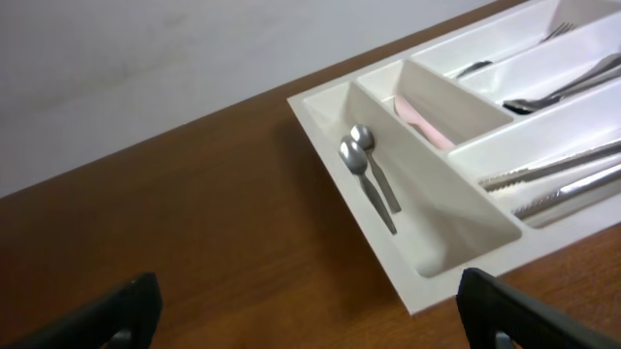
[INFO] the metal utensil located at (361,132) from gripper fingertips: 31 centimeters.
